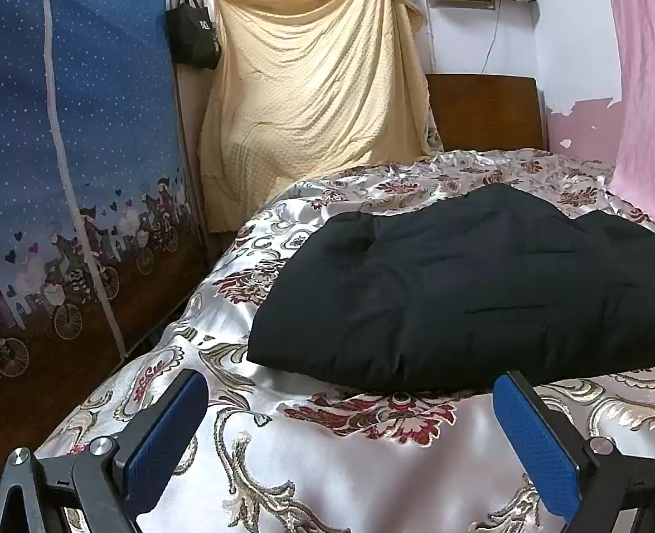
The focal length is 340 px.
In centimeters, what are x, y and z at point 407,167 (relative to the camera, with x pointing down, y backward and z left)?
(-45.2, -149.3, -36.1)

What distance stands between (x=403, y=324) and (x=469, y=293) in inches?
2.31

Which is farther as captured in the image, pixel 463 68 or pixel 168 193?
pixel 463 68

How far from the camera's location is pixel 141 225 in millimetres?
954

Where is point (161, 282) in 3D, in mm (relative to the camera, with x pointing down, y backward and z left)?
(51, -1049, 552)

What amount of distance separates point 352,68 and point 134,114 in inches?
41.87

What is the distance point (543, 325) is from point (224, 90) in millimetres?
1641

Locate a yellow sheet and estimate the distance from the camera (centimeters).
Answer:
(312, 98), 148.8 centimeters

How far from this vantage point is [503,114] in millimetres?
1662

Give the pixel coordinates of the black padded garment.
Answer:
(478, 293)

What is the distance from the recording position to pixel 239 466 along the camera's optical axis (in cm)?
12.7

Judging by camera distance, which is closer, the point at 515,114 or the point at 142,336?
the point at 142,336

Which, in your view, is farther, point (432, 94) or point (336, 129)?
point (432, 94)

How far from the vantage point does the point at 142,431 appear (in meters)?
0.072

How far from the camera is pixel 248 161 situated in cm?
141.4

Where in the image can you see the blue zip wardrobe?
(43, 154)

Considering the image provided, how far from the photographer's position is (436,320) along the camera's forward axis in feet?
0.811

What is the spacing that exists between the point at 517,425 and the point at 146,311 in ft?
3.526

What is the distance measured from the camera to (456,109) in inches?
67.07

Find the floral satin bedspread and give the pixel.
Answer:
(356, 488)

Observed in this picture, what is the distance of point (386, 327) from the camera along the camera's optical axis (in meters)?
0.257

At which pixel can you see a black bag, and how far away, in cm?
(193, 32), 117.4 cm
